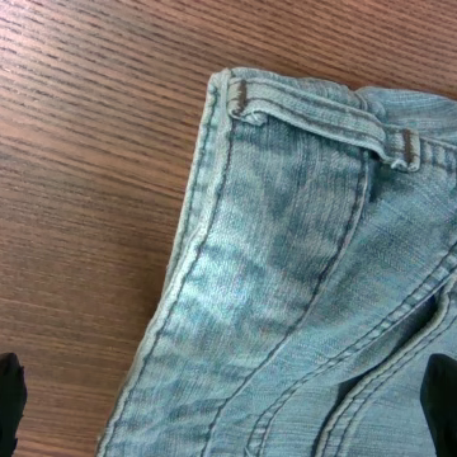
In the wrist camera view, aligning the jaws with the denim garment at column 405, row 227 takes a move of 0.06 metres right and 0.01 metres up.
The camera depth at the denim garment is 0.14 metres.
